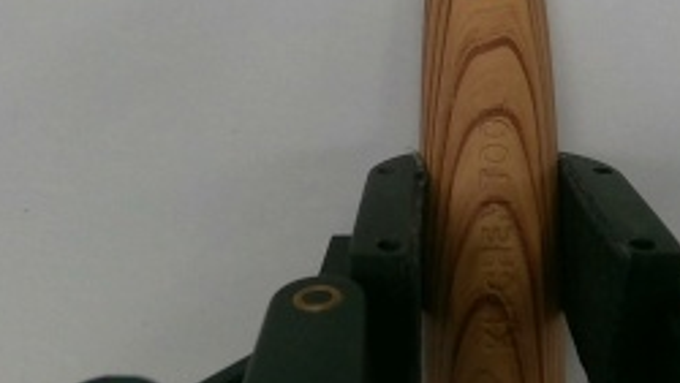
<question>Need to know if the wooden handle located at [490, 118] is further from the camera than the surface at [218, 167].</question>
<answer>no</answer>
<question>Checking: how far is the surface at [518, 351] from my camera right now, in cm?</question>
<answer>8.0 cm</answer>
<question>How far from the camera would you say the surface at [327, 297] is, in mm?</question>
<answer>71 mm</answer>
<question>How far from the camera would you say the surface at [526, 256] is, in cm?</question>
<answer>8.2 cm</answer>
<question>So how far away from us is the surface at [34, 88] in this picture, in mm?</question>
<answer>122 mm</answer>
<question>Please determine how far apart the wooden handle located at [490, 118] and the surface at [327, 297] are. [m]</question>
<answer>0.036 m</answer>
